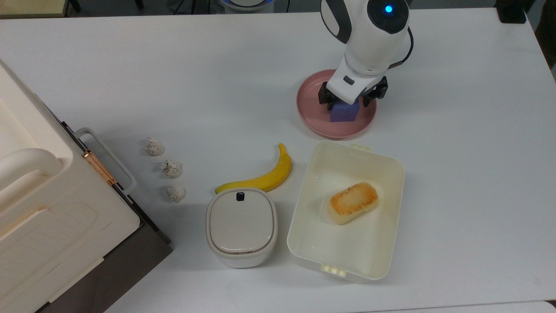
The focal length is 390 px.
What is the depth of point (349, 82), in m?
0.737
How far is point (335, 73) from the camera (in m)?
0.743
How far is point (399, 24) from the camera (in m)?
0.615
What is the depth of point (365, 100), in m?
0.937
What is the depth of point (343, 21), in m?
0.665
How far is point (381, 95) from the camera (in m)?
0.885
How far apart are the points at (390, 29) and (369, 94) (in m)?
0.275
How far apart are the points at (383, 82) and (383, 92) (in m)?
0.028
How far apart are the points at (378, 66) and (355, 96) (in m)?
0.069
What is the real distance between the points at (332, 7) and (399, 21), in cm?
12.2
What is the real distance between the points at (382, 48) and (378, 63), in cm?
4.6
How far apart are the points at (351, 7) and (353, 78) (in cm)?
13.5
